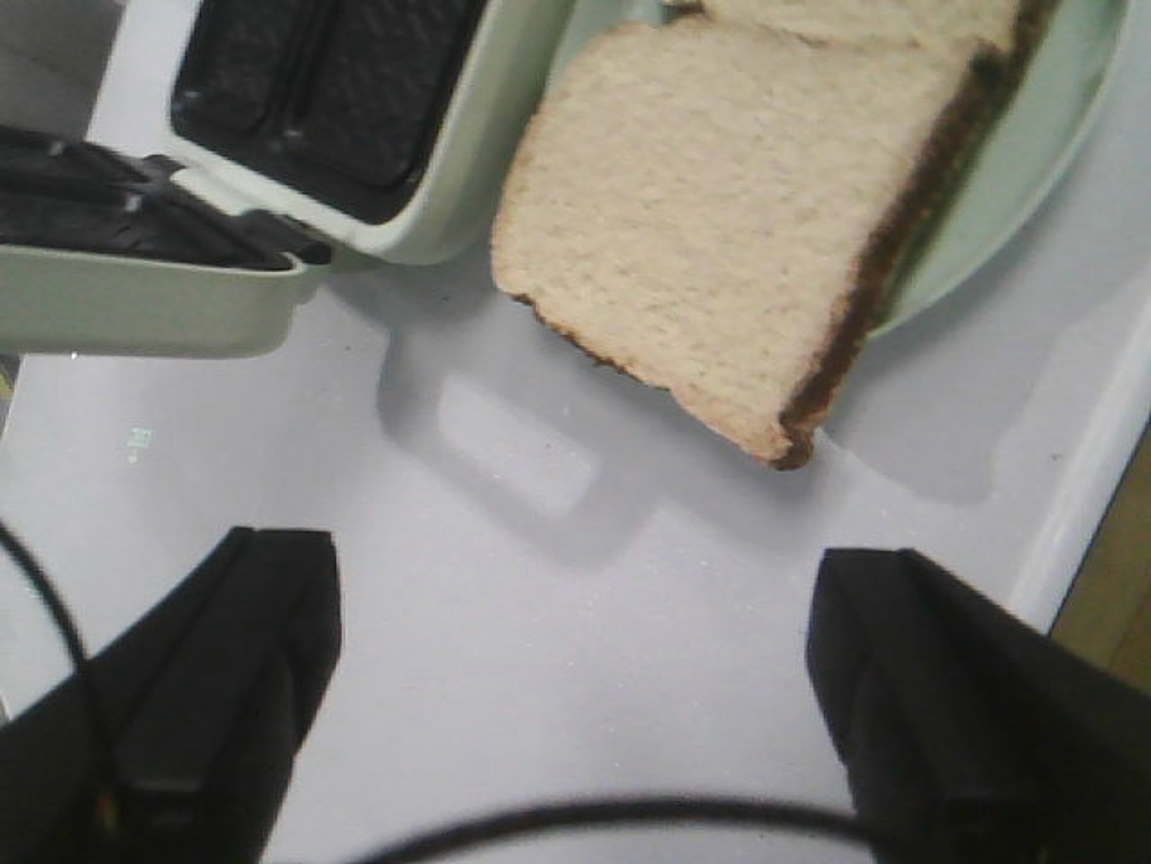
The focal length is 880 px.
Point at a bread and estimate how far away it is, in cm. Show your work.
Position in the image: (725, 180)
Endpoints: (626, 369), (808, 36)
Apparent size = sqrt((808 - 626)^2 + (369 - 36)^2) = 379 px
Actual size ≈ 9.6 cm
Distance from the camera = focal length * actual size / apparent size = 880 * 9.6 / 379 = 22.3 cm
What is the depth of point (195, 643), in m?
0.083
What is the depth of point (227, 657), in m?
0.081
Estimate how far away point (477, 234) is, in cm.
35.6
